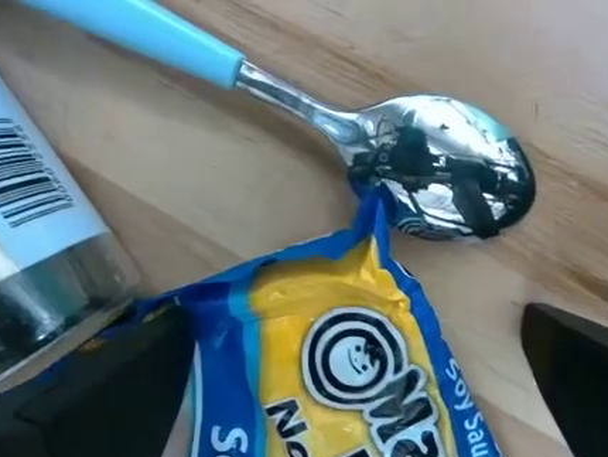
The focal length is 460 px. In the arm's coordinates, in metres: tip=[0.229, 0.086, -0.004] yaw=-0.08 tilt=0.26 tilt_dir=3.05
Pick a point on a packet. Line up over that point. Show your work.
Packet: pixel (344, 382)
Spot straight below the gripper: (371, 330)
Error right in the image ~ -0.002 m
Error up in the image ~ 0.000 m
Image right, in the arm's axes = (cos(yaw), sin(yaw)) = (cos(-0.08), sin(-0.08)) = (0.997, -0.080)
Image up, in the arm's axes = (-sin(yaw), cos(yaw)) = (0.080, 0.997)
Move = error right * image right + error up * image up = -0.002 * (0.997, -0.080) + 0.000 * (0.080, 0.997) = (-0.002, 0.000) m
Goal = tip + move = (0.229, 0.086) + (-0.002, 0.000) = (0.227, 0.086) m
Length of the move = sqrt((-0.002)**2 + 0.000**2) = 0.002 m
Lined up before moving (within 0.02 m)? 0.002 < 0.02, so yes
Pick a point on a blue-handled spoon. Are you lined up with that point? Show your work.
Blue-handled spoon: pixel (444, 149)
Spot straight below the gripper: (371, 330)
Error right in the image ~ 0.013 m
Error up in the image ~ 0.042 m
Image right, in the arm's axes = (cos(yaw), sin(yaw)) = (cos(-0.08), sin(-0.08)) = (0.997, -0.080)
Image up, in the arm's axes = (-sin(yaw), cos(yaw)) = (0.080, 0.997)
Move = error right * image right + error up * image up = 0.013 * (0.997, -0.080) + 0.042 * (0.080, 0.997) = (0.016, 0.041) m
Goal = tip + move = (0.229, 0.086) + (0.016, 0.041) = (0.245, 0.127) m
Length of the move = sqrt(0.016**2 + 0.041**2) = 0.044 m
Lined up (within 0.02 m)? 0.044 >= 0.02, so no
